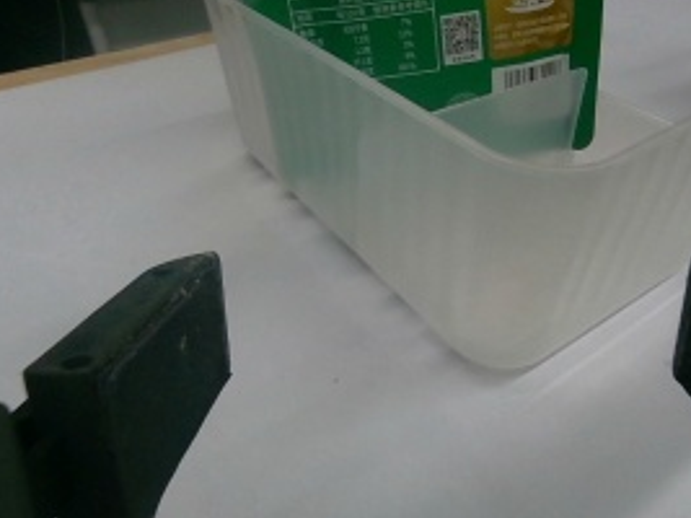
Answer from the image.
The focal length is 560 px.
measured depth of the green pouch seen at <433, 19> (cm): 25
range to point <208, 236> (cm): 27
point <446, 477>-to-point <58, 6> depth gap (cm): 135
